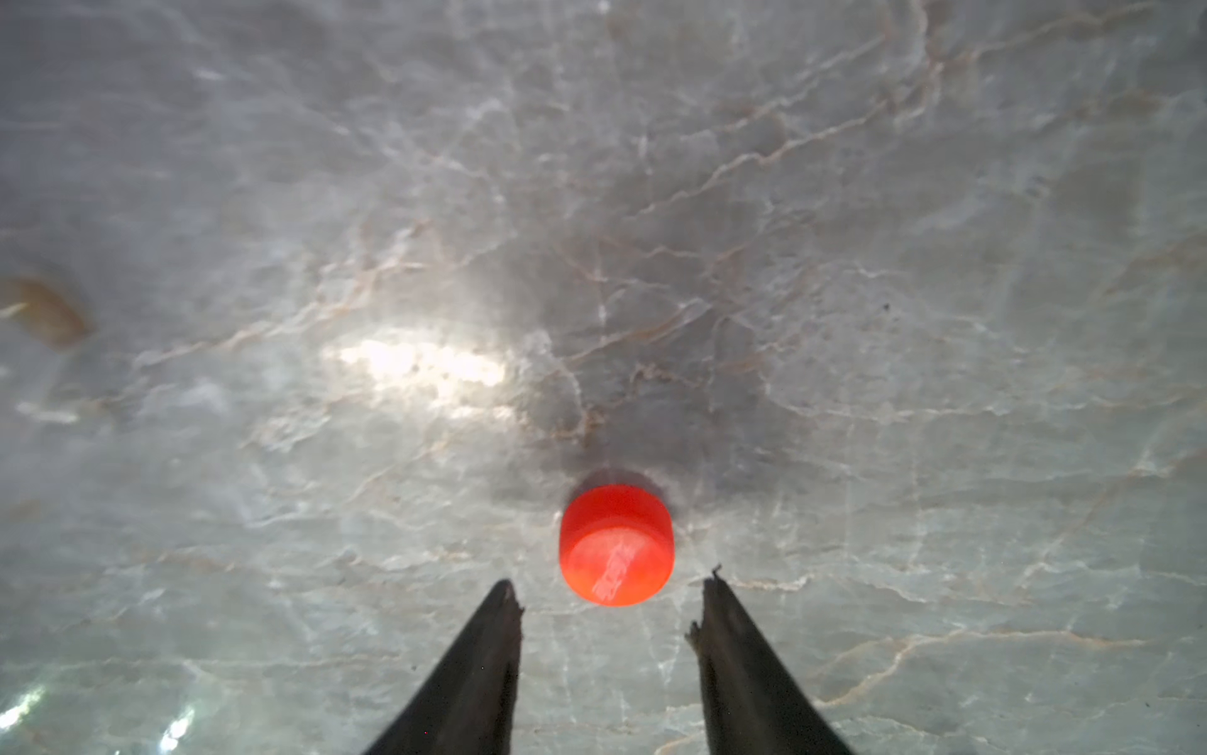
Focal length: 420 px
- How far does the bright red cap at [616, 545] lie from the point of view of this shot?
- 3.9 inches
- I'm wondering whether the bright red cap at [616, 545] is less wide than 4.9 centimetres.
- yes
